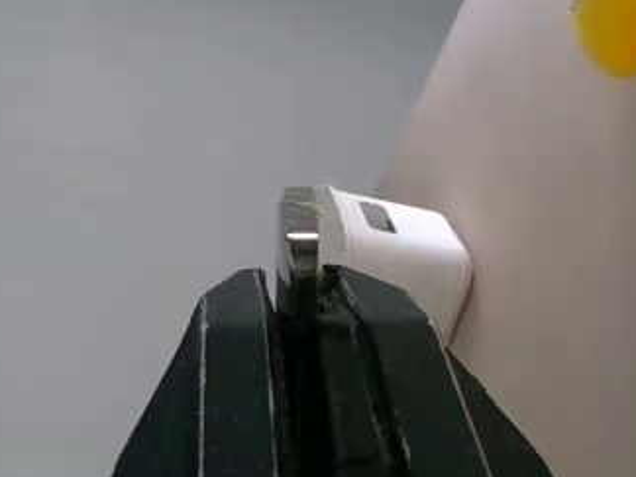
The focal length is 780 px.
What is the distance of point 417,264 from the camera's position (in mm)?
466

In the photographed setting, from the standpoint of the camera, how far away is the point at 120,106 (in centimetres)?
82.6

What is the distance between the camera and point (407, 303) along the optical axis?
8.2 cm

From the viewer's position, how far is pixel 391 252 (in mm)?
462

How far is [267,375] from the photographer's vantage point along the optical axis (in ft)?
0.227

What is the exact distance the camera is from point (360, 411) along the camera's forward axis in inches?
2.75

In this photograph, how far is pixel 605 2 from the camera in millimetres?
295

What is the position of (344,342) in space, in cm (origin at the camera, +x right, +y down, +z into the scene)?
(0.2, 1.0, 7.8)

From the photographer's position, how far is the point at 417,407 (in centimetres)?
6.8

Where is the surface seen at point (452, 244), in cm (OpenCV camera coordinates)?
(7.8, 0.4, 47.7)

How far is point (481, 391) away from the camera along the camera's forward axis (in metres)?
0.071

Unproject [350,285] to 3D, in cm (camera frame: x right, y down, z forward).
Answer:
(0.3, 0.5, 8.3)
